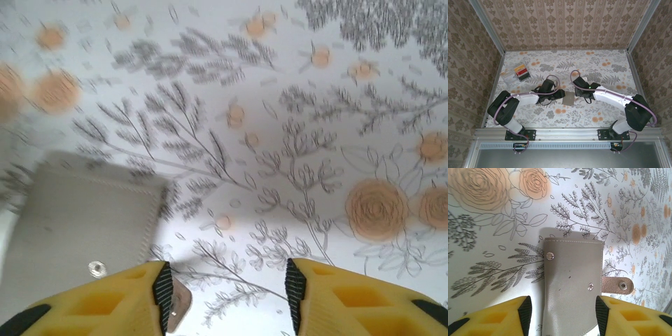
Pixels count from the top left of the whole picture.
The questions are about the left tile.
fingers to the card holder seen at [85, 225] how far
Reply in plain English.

The separation between the fingertips and the card holder seen at [85, 225] measures 0.110 m.

